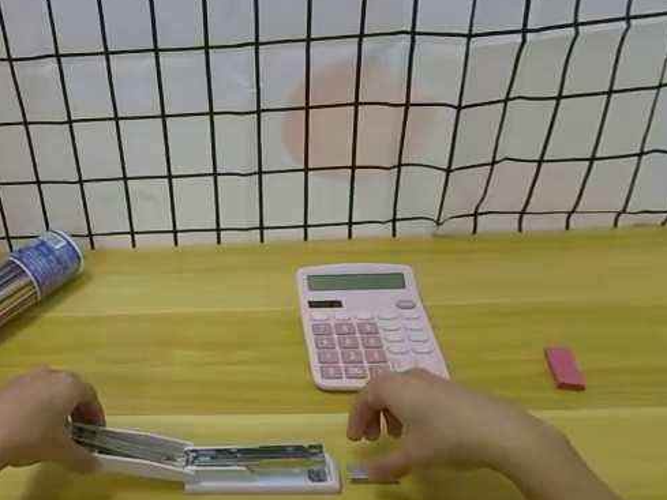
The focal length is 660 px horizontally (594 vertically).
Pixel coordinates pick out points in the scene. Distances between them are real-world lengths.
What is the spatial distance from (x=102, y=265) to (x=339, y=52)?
1.234ft

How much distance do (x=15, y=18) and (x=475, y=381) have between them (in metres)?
0.576

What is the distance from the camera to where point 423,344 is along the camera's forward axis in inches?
27.06

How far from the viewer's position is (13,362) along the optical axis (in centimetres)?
61.6

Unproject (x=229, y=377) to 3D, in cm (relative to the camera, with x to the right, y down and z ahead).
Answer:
(-9.6, 13.1, 63.5)

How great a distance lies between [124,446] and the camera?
0.529 metres

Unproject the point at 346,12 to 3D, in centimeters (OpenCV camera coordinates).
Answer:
(1.7, -26.0, 65.4)

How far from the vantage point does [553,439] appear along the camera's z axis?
1.620 ft

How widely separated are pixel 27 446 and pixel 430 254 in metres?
0.515

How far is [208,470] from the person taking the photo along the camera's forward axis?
0.545 metres

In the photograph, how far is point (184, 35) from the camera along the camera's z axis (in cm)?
63.4

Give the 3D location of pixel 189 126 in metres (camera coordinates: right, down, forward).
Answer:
(-0.151, -0.148, 0.705)

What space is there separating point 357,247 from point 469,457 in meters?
0.359

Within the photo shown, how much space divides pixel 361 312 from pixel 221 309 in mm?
137

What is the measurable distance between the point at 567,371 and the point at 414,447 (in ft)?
0.754

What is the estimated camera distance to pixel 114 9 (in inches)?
23.69

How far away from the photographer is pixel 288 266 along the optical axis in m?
0.760

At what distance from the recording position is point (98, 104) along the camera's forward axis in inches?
26.05
